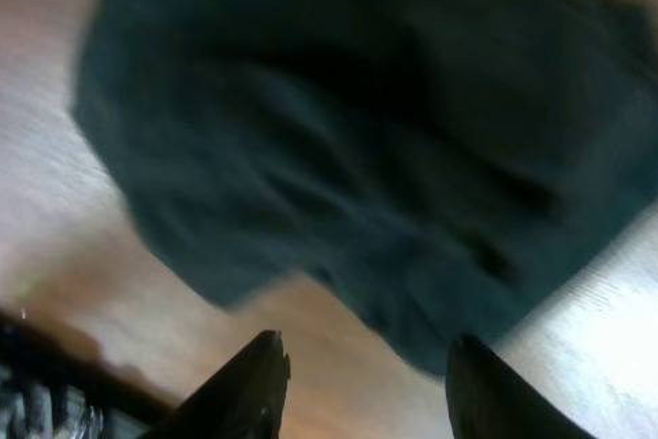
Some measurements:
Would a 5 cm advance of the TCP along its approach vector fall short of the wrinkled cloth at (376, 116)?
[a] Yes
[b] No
[a]
